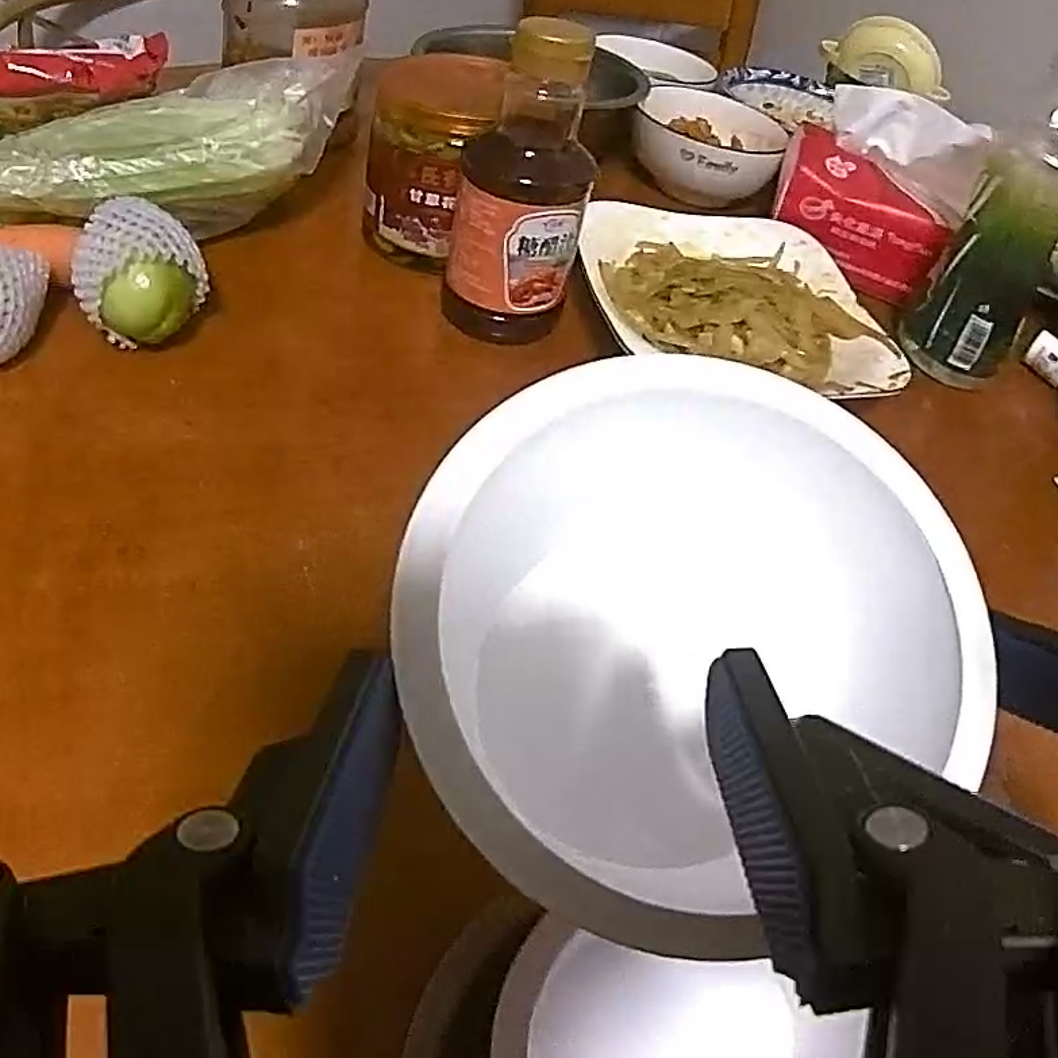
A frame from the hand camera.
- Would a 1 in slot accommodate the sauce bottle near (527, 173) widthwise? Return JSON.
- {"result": false}
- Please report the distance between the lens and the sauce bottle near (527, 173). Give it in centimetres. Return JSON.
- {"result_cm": 34}
